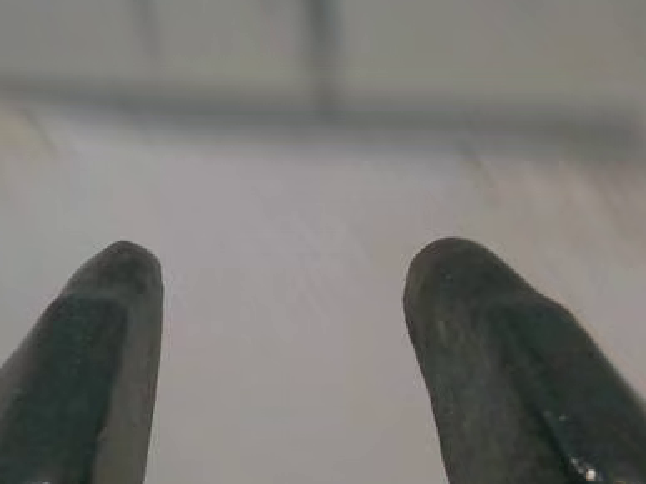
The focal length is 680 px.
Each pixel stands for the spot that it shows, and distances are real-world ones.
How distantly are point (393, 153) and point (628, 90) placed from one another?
0.048 metres

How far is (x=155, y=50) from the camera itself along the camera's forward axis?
17.4 cm

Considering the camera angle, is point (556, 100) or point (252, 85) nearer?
point (556, 100)

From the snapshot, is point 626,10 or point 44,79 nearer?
point 626,10

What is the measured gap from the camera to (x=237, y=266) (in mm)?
196

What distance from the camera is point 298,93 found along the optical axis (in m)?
0.158

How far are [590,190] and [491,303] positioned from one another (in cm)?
6.9

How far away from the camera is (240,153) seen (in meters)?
0.176

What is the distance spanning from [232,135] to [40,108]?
81mm

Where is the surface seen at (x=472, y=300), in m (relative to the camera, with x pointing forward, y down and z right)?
(0.082, 0.007, 0.017)

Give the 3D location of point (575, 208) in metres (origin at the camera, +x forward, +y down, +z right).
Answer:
(0.140, -0.007, 0.050)

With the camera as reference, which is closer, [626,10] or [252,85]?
[626,10]

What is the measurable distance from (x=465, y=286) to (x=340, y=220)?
85 millimetres

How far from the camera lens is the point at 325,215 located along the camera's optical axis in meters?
0.171

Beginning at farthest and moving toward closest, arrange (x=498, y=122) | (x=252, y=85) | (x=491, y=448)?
(x=252, y=85) > (x=498, y=122) > (x=491, y=448)

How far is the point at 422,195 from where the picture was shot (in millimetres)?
155

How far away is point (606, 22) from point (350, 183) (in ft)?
0.210

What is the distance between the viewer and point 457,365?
0.084 metres

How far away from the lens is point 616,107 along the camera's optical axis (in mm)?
127

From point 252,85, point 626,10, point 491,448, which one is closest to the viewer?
point 491,448

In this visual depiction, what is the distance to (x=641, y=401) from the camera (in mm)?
67

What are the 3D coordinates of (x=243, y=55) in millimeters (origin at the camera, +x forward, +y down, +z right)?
(161, -45, -19)
